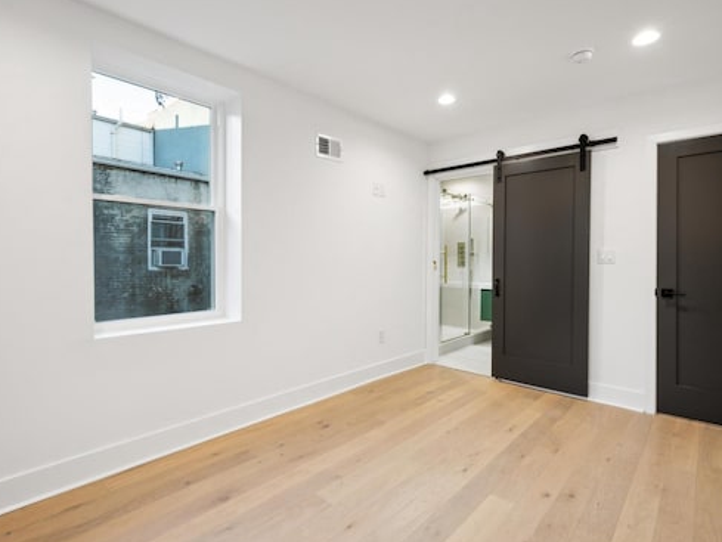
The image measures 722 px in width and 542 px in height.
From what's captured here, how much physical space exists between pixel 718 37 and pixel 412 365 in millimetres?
3640

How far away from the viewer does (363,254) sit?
3.98m

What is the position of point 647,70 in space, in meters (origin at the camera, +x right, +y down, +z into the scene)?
(2.06, -1.45, 2.92)

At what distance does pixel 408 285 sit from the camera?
4561mm

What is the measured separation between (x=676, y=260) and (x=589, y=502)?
2111 mm

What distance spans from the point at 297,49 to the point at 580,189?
2.65 metres

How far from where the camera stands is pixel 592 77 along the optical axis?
3.04m

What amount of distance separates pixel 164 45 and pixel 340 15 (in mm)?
1133

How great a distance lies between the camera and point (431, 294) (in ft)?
15.8

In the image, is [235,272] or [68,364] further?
[235,272]

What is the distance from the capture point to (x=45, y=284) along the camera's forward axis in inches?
81.4

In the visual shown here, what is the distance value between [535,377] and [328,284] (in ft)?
7.04

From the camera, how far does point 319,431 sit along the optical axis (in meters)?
2.90

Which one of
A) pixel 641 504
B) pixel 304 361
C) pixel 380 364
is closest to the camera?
pixel 641 504

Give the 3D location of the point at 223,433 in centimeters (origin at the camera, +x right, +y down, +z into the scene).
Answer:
(-96, 113, 286)

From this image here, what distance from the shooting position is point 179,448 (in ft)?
8.61

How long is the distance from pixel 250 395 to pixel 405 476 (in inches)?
51.3

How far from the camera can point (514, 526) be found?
1.91 metres

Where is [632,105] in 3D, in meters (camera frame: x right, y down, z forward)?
(2.24, -1.37, 3.35)

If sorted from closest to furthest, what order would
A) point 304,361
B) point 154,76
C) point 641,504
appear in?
point 641,504, point 154,76, point 304,361

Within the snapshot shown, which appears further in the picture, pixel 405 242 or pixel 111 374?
pixel 405 242

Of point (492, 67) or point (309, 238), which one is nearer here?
point (492, 67)

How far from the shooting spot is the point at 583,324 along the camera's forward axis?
3604 mm
